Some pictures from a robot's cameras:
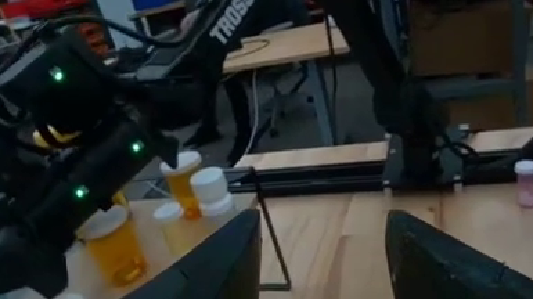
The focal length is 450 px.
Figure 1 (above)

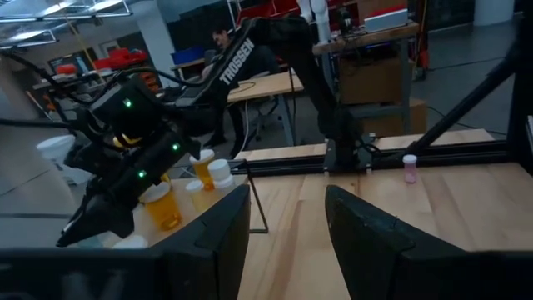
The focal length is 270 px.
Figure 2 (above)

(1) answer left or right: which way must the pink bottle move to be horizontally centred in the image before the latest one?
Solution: left
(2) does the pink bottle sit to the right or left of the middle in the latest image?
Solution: right
